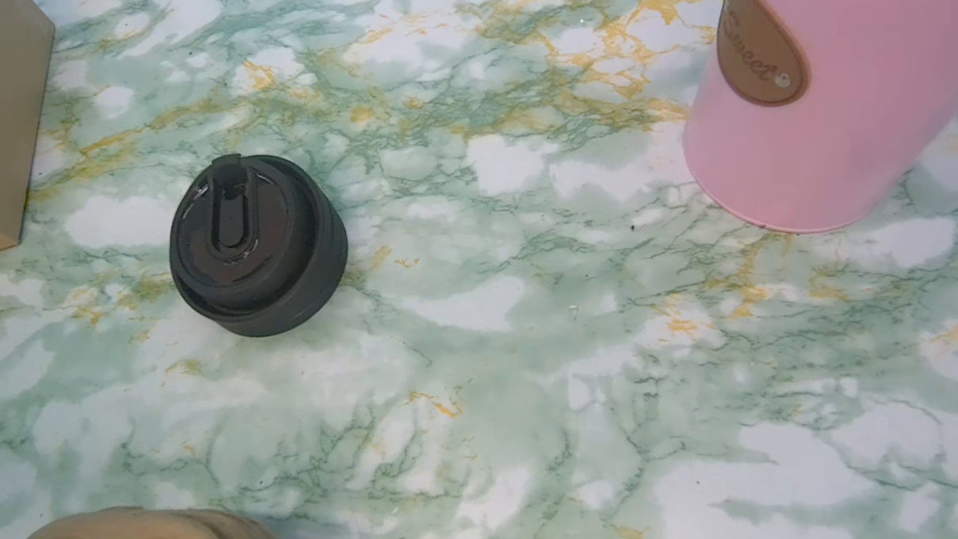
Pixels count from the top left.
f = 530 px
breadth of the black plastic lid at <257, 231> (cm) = 8.9
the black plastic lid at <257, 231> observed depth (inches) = 10.6
